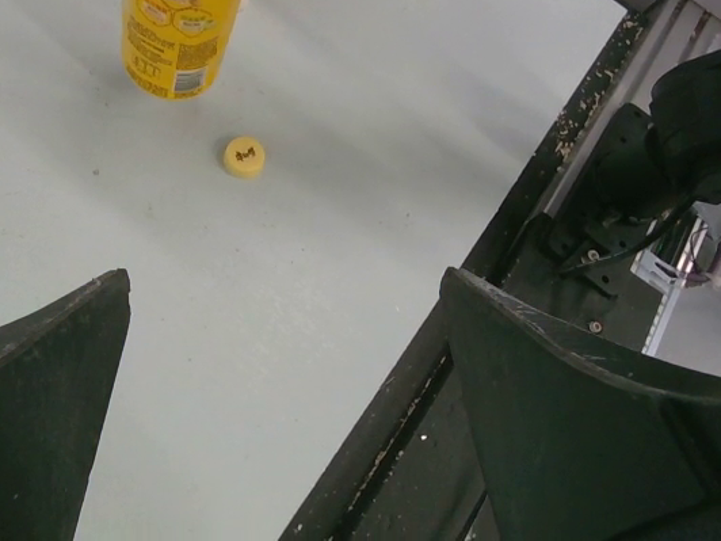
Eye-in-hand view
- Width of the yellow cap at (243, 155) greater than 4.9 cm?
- No.
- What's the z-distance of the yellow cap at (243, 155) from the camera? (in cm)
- 39.6 cm.
